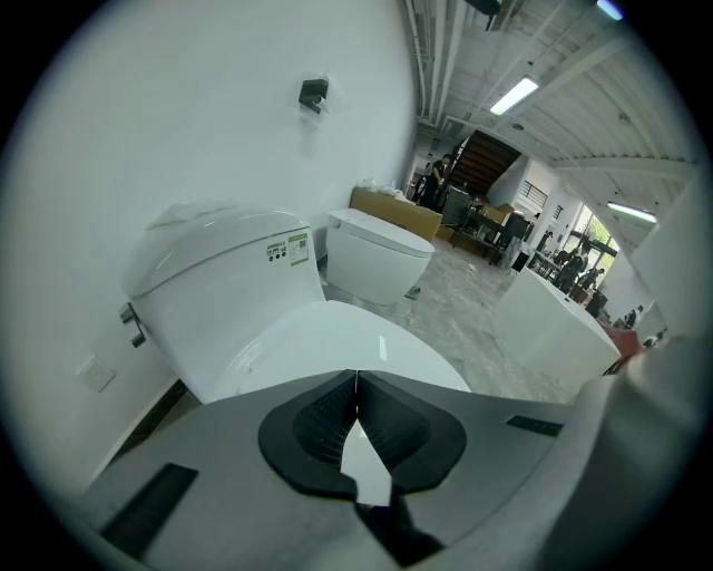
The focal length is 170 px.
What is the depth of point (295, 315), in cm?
42.9
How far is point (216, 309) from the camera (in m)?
0.234
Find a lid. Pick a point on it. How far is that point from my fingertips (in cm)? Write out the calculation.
Where the fingertips would meet: pixel (367, 361), depth ≈ 11.0 cm
Lid: pixel (350, 221), depth ≈ 97.1 cm
Ahead = object depth − fingertip depth = 97.1 − 11.0 = 86.1 cm
Right of the fingertips ≈ -4.2 cm
Down from the fingertips ≈ -43.0 cm
Distance = √(ahead² + right² + down²) = √(86.1² + (-4.2)² + (-43.0)²) = 96.3 cm
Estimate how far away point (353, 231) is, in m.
0.963
